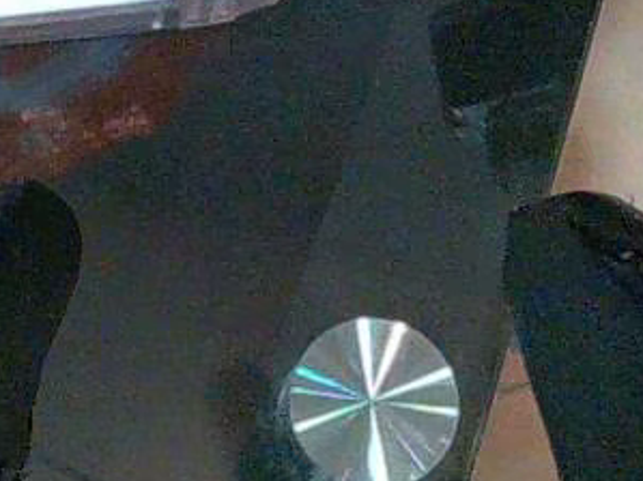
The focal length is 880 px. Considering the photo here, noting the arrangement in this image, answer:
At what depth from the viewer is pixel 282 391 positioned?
0.17m

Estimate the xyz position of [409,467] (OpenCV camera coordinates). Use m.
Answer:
(0.015, 0.039, 0.158)

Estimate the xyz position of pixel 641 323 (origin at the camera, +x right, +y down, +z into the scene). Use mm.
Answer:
(27, 7, 78)

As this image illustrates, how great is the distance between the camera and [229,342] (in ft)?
0.56

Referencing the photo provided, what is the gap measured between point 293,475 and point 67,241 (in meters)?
0.08

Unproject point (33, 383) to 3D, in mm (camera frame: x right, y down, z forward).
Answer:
(-29, 14, 86)

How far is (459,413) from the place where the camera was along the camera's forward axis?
0.16 metres

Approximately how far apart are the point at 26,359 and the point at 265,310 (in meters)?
0.09

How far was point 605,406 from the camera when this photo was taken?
8.4 cm

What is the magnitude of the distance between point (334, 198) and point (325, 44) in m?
0.03

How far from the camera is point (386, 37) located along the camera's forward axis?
18.2cm

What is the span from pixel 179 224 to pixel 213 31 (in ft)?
0.15

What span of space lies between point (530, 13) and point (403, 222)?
0.05 metres

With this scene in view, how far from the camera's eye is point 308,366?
0.17 meters

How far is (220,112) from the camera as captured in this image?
18.3cm

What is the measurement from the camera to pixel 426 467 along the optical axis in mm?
158

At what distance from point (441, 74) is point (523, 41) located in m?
0.02

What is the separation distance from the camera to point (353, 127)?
17.8 centimetres
